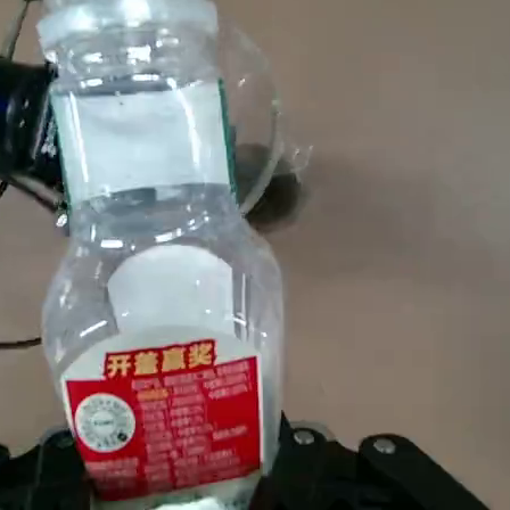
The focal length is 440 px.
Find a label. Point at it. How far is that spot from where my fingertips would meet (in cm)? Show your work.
Where the fingertips would meet: at (194, 393), depth: about 15.6 cm
Label: at (165, 421), depth: about 8.8 cm
Forward = object depth - fingertip depth = 8.8 - 15.6 = -6.8 cm
Right of the fingertips: about -0.2 cm
Down from the fingertips: about -1.8 cm
Distance = sqrt(forward^2 + right^2 + down^2) = sqrt((-6.8)^2 + (-0.2)^2 + (-1.8)^2) = 7.0 cm
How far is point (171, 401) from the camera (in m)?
0.088
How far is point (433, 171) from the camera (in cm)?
52.5
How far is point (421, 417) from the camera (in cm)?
52.9
